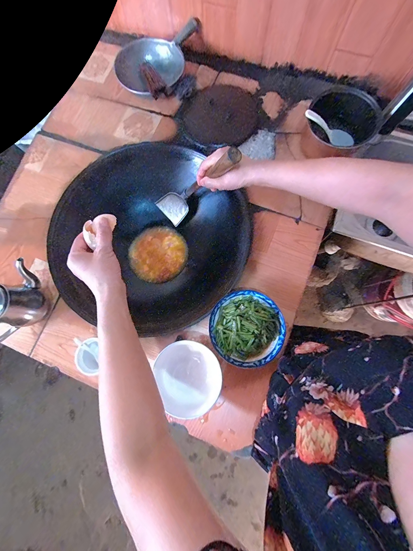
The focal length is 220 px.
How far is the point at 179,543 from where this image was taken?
0.184 meters

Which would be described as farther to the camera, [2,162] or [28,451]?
[28,451]

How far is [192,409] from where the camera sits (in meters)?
0.487

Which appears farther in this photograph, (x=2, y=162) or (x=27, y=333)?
(x=2, y=162)

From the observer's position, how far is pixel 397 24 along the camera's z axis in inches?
21.03

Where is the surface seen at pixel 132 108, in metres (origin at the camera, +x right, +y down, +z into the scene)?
(-0.236, -0.531, 0.710)

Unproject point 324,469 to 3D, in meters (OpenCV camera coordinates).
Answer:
(0.092, 0.150, 0.173)

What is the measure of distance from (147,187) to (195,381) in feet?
1.905

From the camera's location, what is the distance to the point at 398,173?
11.14 inches

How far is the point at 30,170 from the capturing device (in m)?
0.670

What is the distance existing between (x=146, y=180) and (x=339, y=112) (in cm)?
57.9

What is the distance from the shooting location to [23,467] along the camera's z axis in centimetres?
120.1

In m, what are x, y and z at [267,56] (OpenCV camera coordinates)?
(0.183, -0.661, 0.674)

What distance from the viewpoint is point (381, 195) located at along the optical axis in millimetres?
292

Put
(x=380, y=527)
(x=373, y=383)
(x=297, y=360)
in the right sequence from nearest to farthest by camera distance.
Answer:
(x=380, y=527), (x=373, y=383), (x=297, y=360)

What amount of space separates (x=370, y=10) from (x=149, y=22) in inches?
24.06

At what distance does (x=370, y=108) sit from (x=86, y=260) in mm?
759

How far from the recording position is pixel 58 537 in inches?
41.62

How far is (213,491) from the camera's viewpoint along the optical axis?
1038mm

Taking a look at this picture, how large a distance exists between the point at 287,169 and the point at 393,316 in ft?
3.633

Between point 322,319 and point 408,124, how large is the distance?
0.911 meters

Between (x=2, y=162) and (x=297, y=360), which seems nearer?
(x=297, y=360)

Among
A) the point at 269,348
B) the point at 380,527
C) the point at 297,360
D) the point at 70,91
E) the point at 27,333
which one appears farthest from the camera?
the point at 70,91
